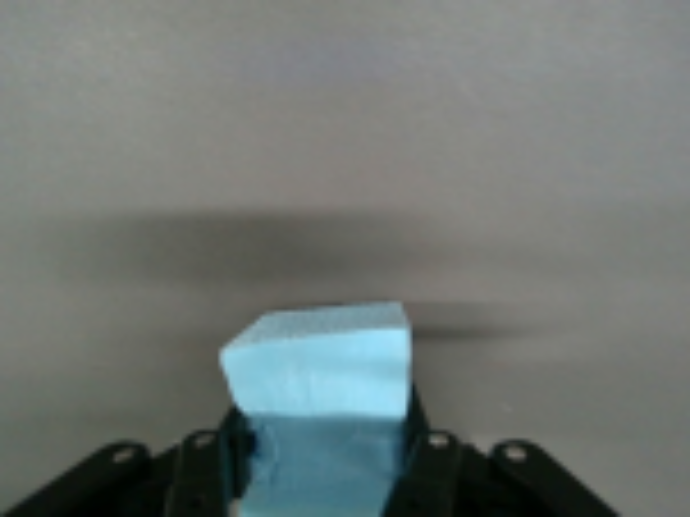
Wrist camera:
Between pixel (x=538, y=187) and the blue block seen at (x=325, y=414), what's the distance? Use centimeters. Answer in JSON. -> {"value_cm": 11.5}
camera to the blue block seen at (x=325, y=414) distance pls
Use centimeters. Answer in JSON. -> {"value_cm": 13.4}
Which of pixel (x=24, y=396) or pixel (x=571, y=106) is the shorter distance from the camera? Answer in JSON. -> {"value": "pixel (x=571, y=106)"}
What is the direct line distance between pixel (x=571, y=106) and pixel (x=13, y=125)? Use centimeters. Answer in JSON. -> {"value_cm": 21.8}
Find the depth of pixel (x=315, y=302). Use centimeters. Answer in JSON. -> {"value_cm": 18.0}
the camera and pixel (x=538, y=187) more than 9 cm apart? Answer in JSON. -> {"value": true}
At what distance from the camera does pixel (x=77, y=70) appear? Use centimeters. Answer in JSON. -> {"value_cm": 16.0}
